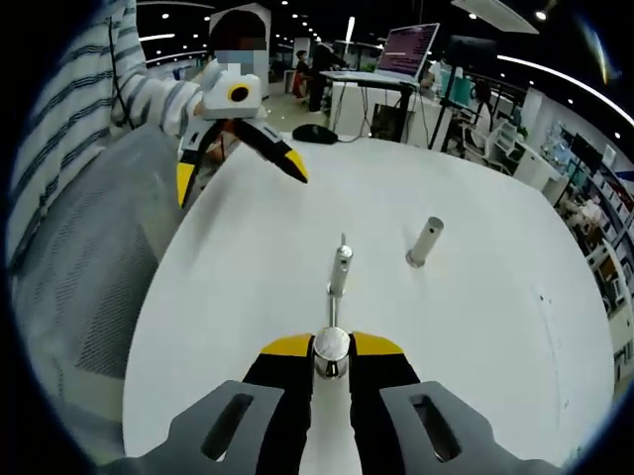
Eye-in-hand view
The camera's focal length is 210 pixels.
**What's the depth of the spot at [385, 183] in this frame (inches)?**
Close to 14.1 inches.

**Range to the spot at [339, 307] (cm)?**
Estimated at 19.9 centimeters.

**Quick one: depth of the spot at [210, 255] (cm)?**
Looks like 22.4 centimeters.

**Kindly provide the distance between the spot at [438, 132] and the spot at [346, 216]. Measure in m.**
Just about 1.995 meters.

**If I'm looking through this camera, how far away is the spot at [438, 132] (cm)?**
The spot at [438, 132] sits about 163.4 centimeters away.

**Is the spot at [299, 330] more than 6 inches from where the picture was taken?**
Yep.

